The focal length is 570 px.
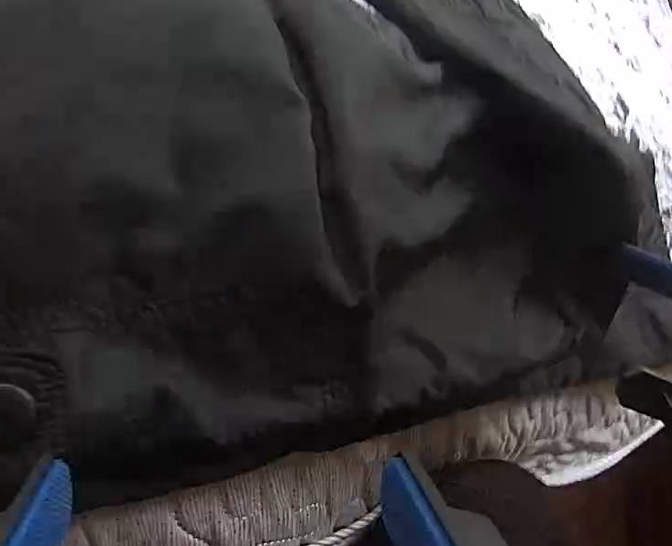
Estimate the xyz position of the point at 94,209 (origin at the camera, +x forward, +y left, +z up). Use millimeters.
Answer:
(143, 65, 18)

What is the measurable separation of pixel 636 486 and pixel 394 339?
1328 mm

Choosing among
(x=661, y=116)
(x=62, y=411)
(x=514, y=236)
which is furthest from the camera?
(x=661, y=116)

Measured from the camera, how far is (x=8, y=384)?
12.2cm

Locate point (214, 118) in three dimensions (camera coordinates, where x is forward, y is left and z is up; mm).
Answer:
(165, 36, 48)

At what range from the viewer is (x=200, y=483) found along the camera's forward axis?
17.5 centimetres

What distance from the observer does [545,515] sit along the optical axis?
0.24 metres

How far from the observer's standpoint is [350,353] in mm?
191

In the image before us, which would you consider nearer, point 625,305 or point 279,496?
point 279,496

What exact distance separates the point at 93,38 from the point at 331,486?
19.0 centimetres

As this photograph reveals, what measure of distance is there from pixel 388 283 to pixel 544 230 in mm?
107

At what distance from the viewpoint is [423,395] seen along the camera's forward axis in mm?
213

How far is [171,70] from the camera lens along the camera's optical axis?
0.16 metres

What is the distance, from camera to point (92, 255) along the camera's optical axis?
0.465 ft

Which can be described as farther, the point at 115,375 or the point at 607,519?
the point at 607,519

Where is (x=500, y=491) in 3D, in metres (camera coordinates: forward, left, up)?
(0.246, -0.082, -0.101)

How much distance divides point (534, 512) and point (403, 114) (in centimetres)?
19.0

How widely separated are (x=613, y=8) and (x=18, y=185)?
768mm

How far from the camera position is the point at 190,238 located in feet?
0.52

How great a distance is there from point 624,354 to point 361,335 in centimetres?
27.7

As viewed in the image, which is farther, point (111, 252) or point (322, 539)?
point (322, 539)

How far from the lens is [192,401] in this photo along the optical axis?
0.513 ft

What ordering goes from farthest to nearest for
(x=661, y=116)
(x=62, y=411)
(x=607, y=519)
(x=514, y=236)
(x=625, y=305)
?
(x=607, y=519), (x=661, y=116), (x=625, y=305), (x=514, y=236), (x=62, y=411)
